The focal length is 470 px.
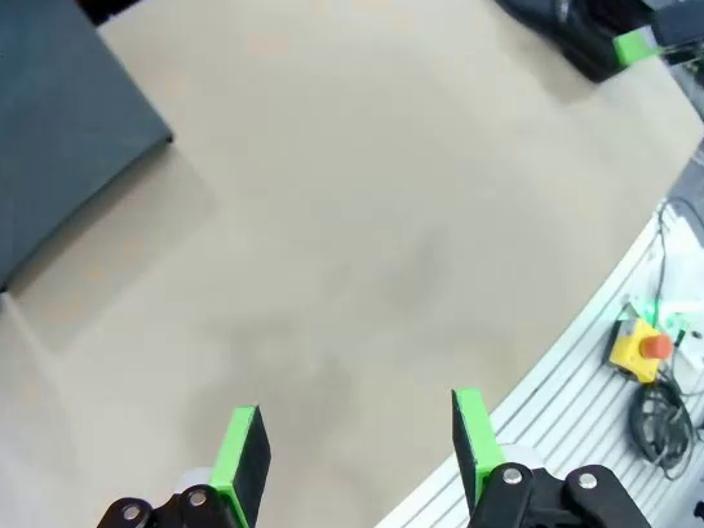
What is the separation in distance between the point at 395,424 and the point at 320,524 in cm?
12.2

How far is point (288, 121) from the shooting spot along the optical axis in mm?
457

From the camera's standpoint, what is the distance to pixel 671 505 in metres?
0.636

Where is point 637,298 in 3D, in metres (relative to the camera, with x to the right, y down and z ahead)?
(0.469, 0.052, 0.673)

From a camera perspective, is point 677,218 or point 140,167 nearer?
point 140,167

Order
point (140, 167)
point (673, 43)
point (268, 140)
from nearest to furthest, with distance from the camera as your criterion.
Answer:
1. point (673, 43)
2. point (140, 167)
3. point (268, 140)

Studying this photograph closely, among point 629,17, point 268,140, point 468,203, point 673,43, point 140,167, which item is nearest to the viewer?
point 673,43

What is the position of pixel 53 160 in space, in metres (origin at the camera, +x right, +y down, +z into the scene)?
(-0.249, -0.089, 0.331)

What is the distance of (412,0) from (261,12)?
18.9cm

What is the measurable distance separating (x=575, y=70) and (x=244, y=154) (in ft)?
1.513

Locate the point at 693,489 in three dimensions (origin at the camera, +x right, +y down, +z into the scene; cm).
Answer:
(65.4, 42.2, 64.9)

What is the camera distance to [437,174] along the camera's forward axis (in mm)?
483

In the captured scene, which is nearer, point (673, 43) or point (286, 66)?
point (673, 43)

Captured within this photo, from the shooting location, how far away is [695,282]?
0.602 meters

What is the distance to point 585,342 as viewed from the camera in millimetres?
648

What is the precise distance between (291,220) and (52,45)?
0.283 m

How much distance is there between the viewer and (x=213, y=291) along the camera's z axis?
0.412 m

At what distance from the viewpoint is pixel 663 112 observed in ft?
1.970

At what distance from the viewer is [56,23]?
12.65 inches

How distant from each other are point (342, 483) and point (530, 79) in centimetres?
51.9

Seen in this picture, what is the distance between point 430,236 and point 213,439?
286 millimetres

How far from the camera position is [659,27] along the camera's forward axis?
0.240 meters
